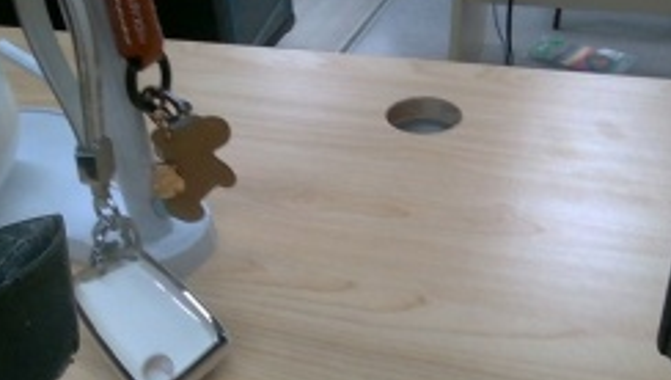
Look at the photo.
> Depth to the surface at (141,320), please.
about 23.9 cm
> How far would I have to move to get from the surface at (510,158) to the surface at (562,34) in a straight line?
about 184.7 cm
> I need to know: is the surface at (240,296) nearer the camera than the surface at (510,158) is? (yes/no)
yes
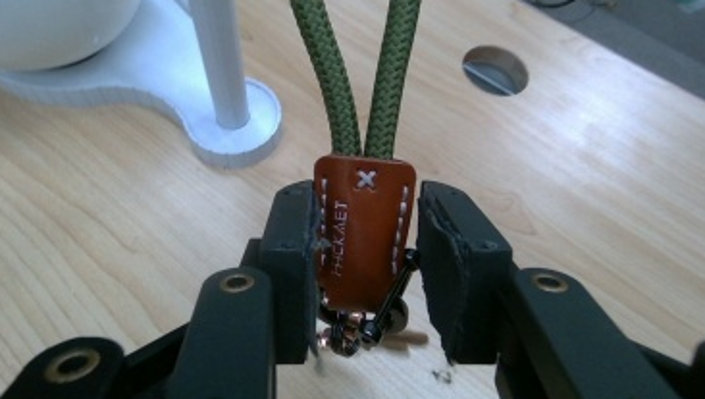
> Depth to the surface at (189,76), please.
about 25.9 cm
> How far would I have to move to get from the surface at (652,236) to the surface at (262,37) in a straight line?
about 28.6 cm
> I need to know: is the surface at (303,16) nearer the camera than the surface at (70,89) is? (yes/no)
yes
